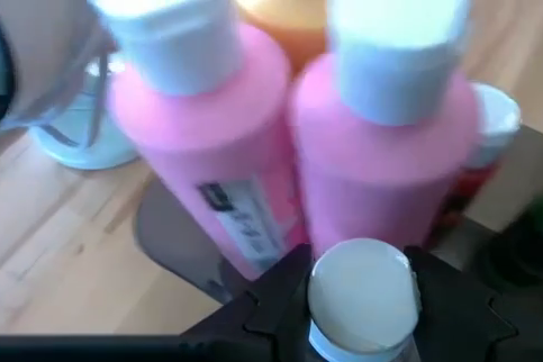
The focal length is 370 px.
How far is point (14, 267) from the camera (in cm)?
22.0
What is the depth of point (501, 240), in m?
0.185
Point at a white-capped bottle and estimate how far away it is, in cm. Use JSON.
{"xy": [361, 300], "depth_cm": 8.1}
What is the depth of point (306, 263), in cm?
9.2
